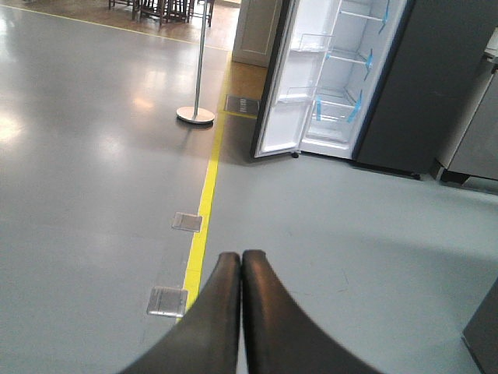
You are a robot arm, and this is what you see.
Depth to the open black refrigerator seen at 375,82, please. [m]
About 2.313 metres

